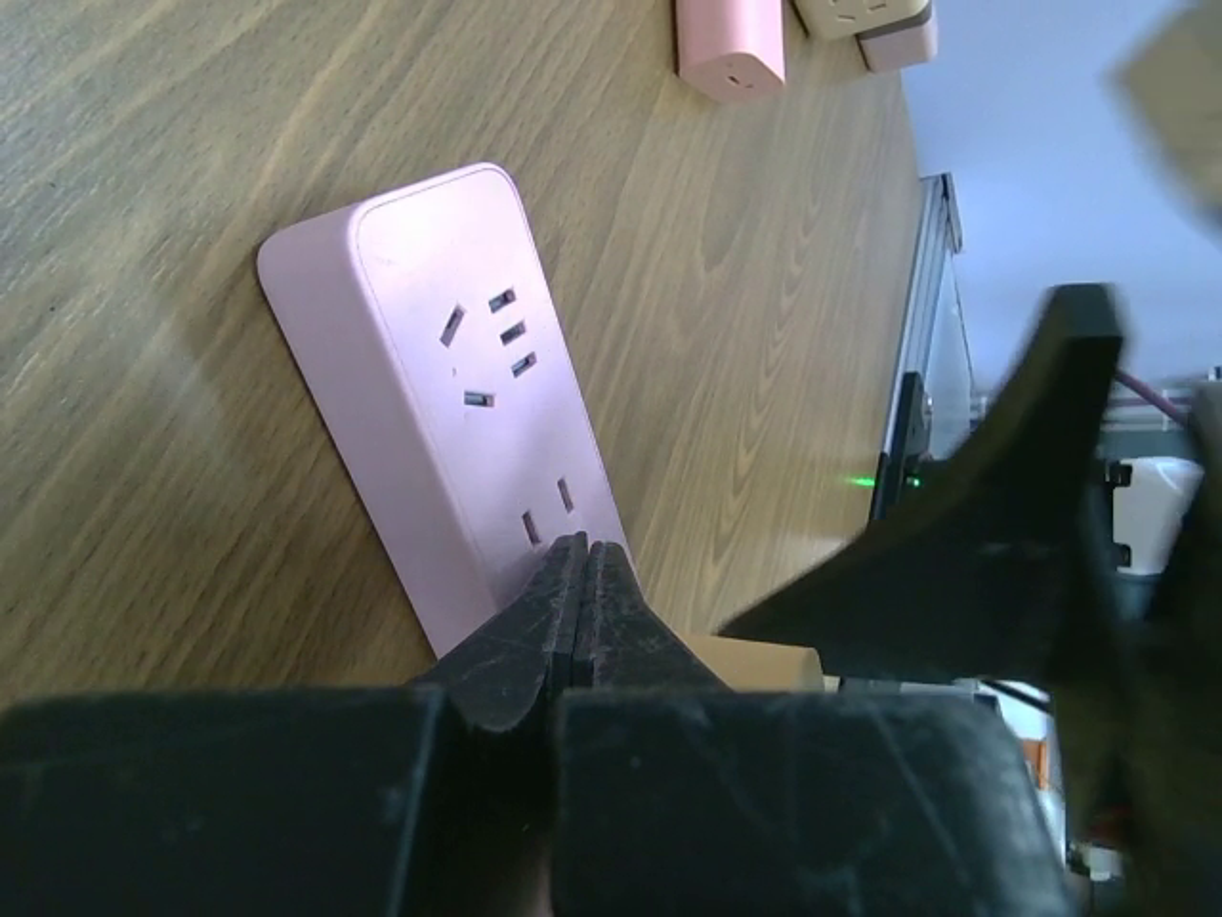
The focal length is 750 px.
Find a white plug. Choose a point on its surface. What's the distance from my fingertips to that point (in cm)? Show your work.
Where the fingertips would meet: at (587, 550), depth ≈ 14.9 cm
White plug: at (409, 297), depth ≈ 11.7 cm
Forward = object depth - fingertip depth = 11.7 - 14.9 = -3.2 cm
Right of the fingertips ≈ -2.7 cm
Down from the fingertips ≈ -4.3 cm
Straight-line distance = √(forward² + right² + down²) = √((-3.2)² + (-2.7)² + (-4.3)²) = 6.0 cm
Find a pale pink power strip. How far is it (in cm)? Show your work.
Pixel: (732, 39)
Opposite edges: (678, 50), (783, 50)
Size in the image = 783 - 678 = 105 px
Physical size ≈ 3.6 cm
Depth = focal length × physical size / size in the image = 750 × 3.6 / 105 = 25.7 cm
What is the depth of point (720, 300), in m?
0.28
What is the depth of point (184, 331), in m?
0.11
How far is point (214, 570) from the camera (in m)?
0.12
